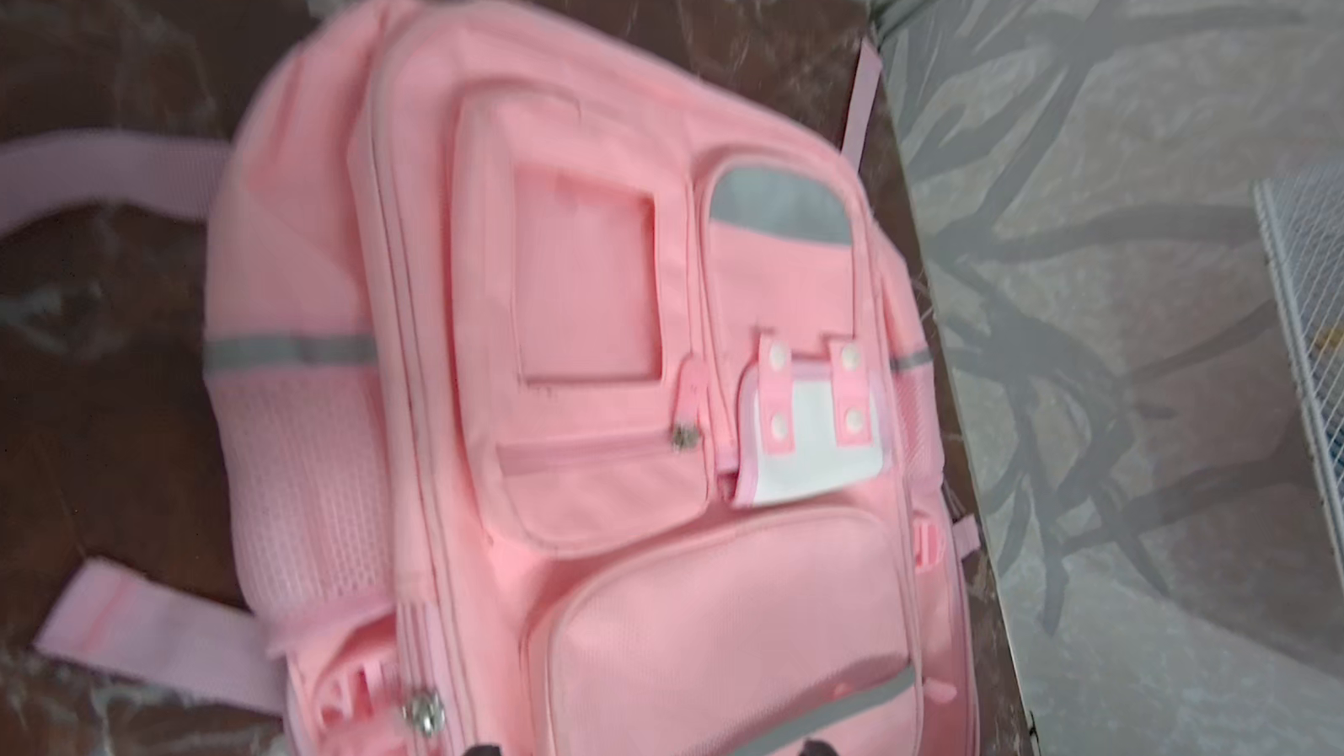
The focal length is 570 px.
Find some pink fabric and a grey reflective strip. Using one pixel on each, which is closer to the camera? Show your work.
Pink fabric: at (128, 628), depth ≈ 17.8 cm
Grey reflective strip: at (763, 199), depth ≈ 28.6 cm
Comparison: 17.8 < 28.6
Answer: pink fabric
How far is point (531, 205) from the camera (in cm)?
21.6
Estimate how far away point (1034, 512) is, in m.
0.538
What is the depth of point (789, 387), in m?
0.290
